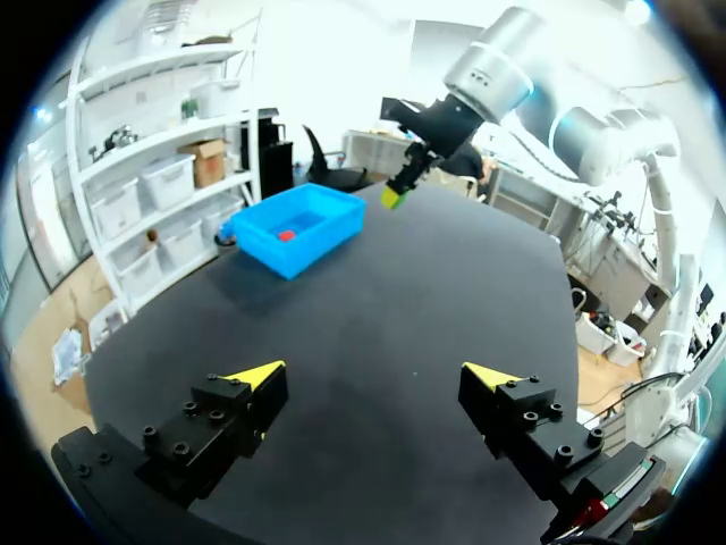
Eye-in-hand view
Query: What's the distance from my viewpoint to the surface at column 335, row 158?
(a) 165.8 in
(b) 41.4 in
(c) 331.8 in
(d) 82.8 in
Result: (d)
Query: Out of the surface at column 211, row 384 and the surface at column 276, row 400, which is closer in?
(a) the surface at column 276, row 400
(b) the surface at column 211, row 384
Result: (b)
Query: what depth is the surface at column 225, row 203 at
(a) 79.5 in
(b) 115.9 in
(c) 54.5 in
(d) 168.9 in
Result: (c)
